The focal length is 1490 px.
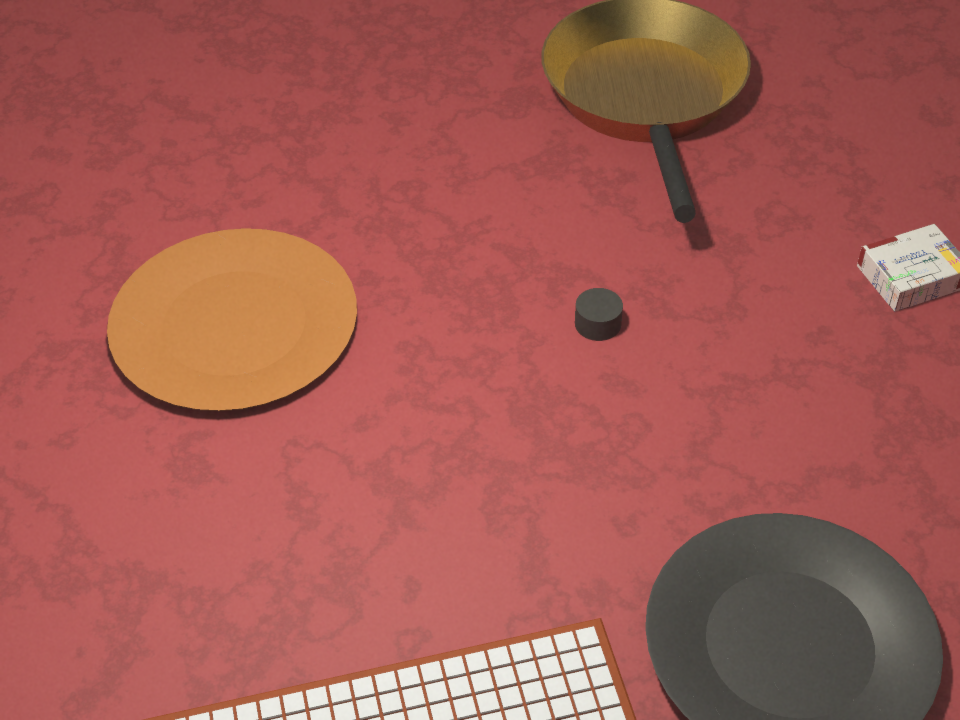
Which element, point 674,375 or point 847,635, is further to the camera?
point 674,375

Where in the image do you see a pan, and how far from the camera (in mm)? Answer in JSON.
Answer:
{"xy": [647, 75], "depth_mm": 1753}

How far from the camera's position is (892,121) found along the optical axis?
5.568 ft

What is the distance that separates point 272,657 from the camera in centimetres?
124.7

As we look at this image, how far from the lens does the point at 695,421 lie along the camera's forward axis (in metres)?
1.410

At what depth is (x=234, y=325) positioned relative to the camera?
4.904ft

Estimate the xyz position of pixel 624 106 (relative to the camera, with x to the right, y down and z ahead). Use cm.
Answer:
(16.7, -29.3, 171.5)

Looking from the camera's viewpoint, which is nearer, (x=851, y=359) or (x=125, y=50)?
(x=851, y=359)

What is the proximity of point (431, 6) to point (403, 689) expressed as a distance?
96.0cm

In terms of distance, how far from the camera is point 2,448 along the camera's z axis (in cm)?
139.9

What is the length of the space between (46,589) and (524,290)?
55.4 centimetres

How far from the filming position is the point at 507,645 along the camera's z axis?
123.6 centimetres

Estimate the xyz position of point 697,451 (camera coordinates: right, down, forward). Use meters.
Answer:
(0.203, 0.085, 1.386)

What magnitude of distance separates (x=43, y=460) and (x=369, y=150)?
1.710ft

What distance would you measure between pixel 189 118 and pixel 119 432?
46.4cm

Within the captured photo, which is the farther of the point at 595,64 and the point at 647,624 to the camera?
the point at 595,64

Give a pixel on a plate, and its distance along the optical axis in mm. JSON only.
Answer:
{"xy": [791, 625], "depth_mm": 1256}

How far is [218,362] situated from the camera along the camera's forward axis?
57.56 inches

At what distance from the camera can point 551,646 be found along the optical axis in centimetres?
123.1
